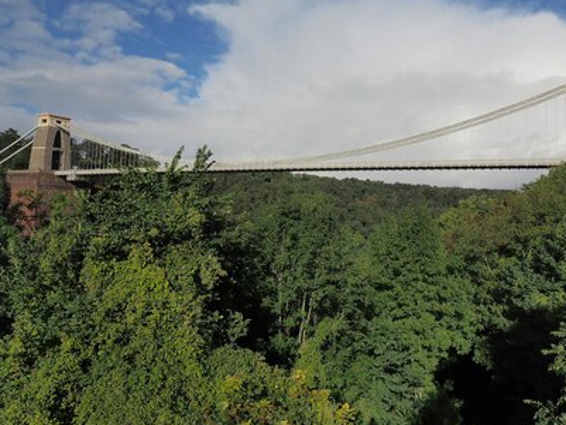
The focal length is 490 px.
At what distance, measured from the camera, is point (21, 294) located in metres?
9.35

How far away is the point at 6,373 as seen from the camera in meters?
8.87

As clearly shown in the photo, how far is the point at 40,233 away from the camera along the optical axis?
37.3 ft

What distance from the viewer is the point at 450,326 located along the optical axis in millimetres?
18831

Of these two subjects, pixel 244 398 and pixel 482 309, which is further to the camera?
pixel 482 309

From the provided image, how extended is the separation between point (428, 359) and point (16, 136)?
251 ft

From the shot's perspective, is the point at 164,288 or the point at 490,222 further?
the point at 490,222

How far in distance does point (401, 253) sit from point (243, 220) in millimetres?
6211

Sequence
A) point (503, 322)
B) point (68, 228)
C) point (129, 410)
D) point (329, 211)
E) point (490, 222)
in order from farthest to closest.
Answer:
point (490, 222), point (329, 211), point (503, 322), point (68, 228), point (129, 410)

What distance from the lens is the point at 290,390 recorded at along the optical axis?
24.6 feet

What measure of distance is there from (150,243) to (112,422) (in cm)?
286

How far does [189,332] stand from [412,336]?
12.1 m

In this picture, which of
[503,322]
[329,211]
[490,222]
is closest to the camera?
[503,322]

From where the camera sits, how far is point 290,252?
2015 cm

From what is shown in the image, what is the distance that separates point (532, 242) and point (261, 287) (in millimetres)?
11859

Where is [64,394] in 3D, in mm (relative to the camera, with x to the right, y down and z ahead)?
(-3159, 2638, 7915)

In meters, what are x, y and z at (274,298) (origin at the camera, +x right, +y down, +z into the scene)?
(-0.25, 3.31, 19.61)

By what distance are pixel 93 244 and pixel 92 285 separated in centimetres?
69

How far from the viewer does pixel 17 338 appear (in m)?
8.86

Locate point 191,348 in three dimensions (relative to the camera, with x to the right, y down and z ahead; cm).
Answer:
(-127, 191, 741)

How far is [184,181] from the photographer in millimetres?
11477

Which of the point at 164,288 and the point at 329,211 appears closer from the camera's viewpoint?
the point at 164,288

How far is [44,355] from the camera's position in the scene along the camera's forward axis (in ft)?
28.3
